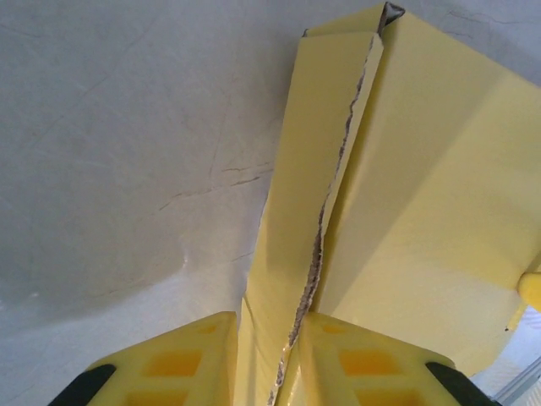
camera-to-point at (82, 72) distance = 7 cm.
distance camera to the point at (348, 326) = 8 cm.
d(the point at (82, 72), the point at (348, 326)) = 8 cm.
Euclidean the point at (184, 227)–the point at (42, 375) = 6 cm.
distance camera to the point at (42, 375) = 9 cm.
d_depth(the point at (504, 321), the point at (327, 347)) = 14 cm.
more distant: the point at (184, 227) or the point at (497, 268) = The point at (497, 268).
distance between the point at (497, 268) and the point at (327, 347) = 15 cm.
